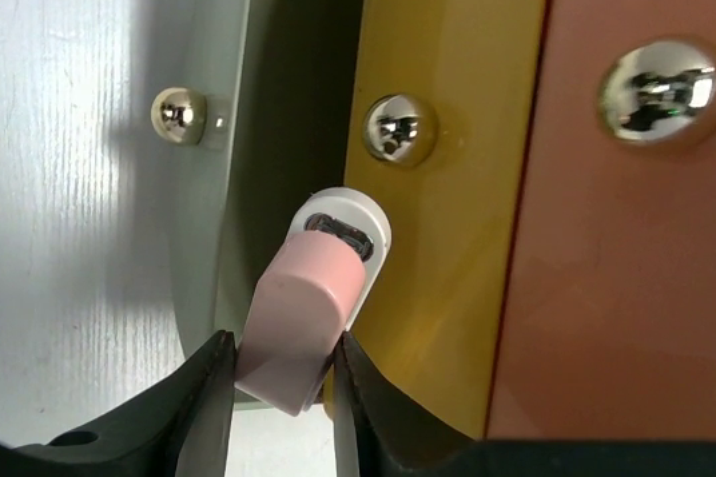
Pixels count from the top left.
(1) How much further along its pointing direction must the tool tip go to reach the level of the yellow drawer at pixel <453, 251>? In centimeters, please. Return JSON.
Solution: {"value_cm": 2.2}
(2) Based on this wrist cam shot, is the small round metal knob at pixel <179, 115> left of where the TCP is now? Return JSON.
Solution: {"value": true}
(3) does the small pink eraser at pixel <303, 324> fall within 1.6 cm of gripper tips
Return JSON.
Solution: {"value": false}
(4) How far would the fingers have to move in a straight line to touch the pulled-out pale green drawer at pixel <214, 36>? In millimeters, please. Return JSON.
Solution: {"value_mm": 123}
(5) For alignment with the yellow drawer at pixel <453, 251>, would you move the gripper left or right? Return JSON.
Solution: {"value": "right"}
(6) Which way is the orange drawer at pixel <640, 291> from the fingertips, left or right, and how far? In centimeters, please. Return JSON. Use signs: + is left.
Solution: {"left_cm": -7.5}
